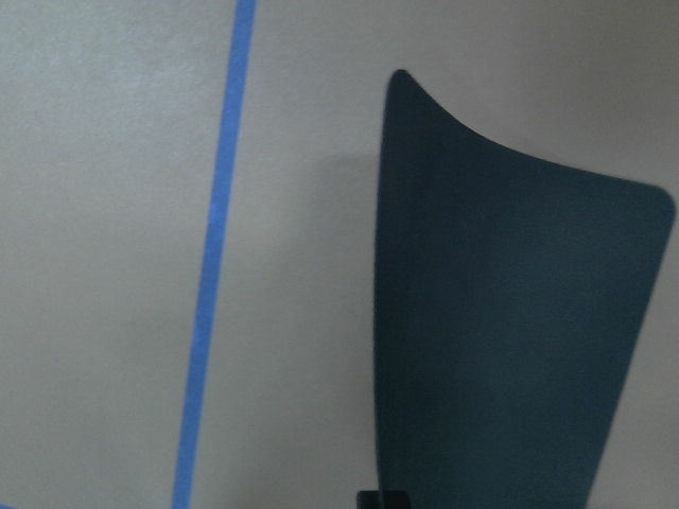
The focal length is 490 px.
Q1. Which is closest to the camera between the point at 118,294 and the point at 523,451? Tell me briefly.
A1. The closer one is the point at 523,451.

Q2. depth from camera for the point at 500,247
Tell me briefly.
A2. 21.4 centimetres from the camera.

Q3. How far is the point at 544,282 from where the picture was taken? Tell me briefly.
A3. Estimated at 21.3 centimetres.

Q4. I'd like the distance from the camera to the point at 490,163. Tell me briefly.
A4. 21.4 centimetres from the camera.

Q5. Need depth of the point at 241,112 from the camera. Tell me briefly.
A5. Estimated at 23.9 centimetres.

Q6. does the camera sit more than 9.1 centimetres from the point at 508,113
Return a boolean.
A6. true

